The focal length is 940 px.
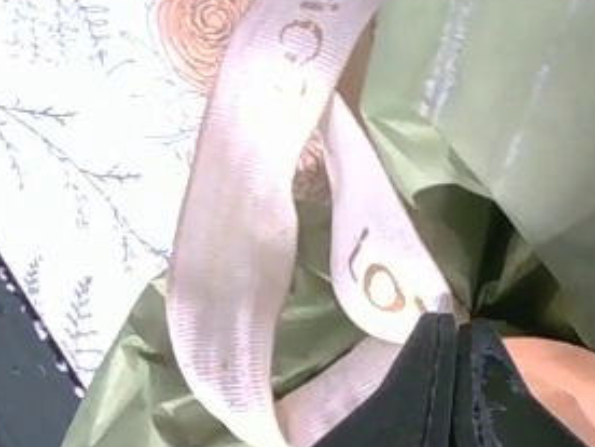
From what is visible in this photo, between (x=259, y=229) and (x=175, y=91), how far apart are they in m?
0.10

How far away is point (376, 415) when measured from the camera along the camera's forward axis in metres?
0.10

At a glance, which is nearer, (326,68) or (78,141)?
(326,68)

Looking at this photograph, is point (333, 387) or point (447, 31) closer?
point (447, 31)

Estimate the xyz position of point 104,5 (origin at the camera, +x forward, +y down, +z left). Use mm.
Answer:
(270, -60, 52)

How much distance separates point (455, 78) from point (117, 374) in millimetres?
130

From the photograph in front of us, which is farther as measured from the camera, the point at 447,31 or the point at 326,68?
the point at 326,68

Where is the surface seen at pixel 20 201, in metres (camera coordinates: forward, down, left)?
(0.305, -0.007, 0.083)

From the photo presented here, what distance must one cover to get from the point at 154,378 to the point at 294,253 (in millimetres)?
55

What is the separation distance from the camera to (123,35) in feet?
0.88

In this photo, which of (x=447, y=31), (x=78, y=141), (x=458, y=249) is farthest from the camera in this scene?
(x=78, y=141)

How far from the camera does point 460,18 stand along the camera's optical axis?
12.6 centimetres

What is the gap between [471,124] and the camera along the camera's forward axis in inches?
4.97

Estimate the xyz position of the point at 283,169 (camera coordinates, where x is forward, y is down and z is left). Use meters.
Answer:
(0.175, -0.010, 0.002)

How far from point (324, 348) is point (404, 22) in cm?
7.4

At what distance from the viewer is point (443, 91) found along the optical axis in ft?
0.42

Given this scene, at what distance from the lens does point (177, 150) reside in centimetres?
26.9

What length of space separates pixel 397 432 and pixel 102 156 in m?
0.20

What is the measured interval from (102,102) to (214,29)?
0.147ft

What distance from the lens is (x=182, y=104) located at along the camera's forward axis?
26.5 centimetres

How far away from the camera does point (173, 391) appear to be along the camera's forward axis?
20.8 cm

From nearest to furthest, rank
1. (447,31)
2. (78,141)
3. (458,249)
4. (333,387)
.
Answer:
(447,31) < (458,249) < (333,387) < (78,141)

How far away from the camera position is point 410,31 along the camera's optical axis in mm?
133
